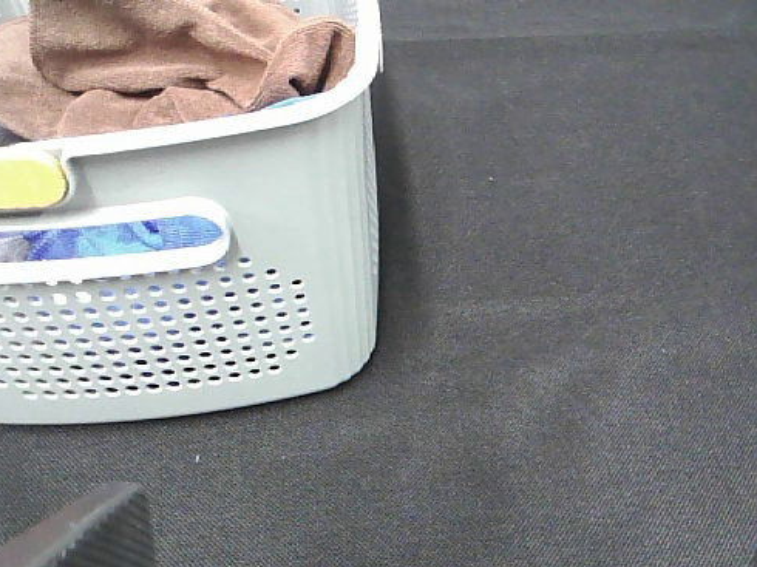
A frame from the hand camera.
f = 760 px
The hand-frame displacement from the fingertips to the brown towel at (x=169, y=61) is 0.167 m left, 0.064 m up and 0.389 m forward.
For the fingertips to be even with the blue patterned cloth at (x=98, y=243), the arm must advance 0.228 m.
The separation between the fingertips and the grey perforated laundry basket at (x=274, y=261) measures 0.252 m.
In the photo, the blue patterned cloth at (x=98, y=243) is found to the left of the gripper.
